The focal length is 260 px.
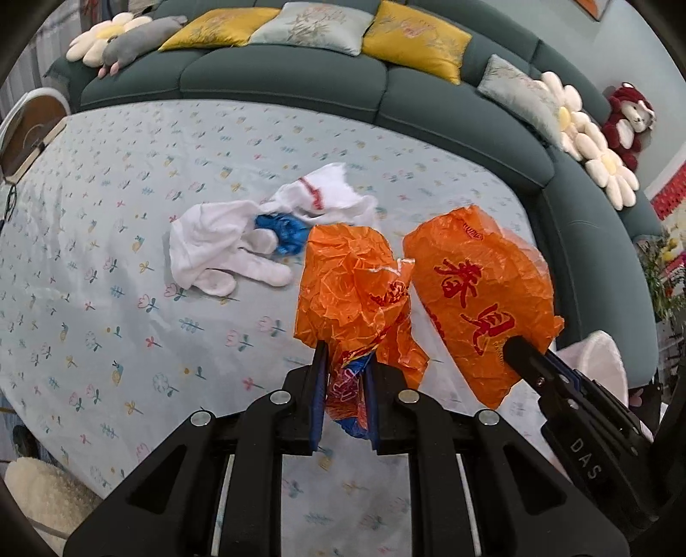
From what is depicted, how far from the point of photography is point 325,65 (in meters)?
0.625

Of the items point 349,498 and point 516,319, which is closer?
point 516,319

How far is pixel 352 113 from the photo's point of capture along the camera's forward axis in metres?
0.689

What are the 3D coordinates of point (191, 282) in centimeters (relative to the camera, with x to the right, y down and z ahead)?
(-13.3, 0.3, 20.3)

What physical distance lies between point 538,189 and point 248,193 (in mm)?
1000

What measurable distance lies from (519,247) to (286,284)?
187mm

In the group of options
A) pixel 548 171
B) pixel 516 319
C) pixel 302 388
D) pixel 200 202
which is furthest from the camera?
pixel 548 171

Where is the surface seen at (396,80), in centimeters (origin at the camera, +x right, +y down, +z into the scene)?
(17.3, -64.9, 67.7)

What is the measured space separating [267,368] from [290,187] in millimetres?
164

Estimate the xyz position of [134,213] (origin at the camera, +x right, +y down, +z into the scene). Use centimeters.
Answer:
(-24.3, -7.6, 23.0)

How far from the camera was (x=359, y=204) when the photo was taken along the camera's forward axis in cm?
26.6

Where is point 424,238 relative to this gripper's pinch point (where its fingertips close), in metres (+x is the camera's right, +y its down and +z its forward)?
(0.058, -0.064, 0.053)

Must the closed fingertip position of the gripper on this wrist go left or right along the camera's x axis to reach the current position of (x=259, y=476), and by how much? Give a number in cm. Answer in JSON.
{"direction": "left", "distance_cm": 1.9}

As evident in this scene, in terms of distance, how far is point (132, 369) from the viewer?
16.3cm

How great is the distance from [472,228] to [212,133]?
1.209 ft

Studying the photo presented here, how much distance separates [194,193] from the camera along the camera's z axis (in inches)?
10.18

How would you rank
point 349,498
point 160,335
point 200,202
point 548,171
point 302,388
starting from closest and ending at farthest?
point 302,388 < point 349,498 < point 160,335 < point 200,202 < point 548,171

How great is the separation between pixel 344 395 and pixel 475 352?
10.0cm

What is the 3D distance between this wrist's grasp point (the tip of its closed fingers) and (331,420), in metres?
0.096

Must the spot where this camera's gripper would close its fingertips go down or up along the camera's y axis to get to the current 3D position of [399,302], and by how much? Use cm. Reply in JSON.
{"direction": "up", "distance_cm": 2.5}

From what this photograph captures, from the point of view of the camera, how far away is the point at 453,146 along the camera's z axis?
28.58 inches

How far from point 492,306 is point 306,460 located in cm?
17.4

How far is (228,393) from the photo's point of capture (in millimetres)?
179

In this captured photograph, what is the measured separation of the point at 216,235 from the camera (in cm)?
20.0

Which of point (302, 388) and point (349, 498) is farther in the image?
point (349, 498)

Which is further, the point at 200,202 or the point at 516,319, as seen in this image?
the point at 200,202

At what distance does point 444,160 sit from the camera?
0.388 m
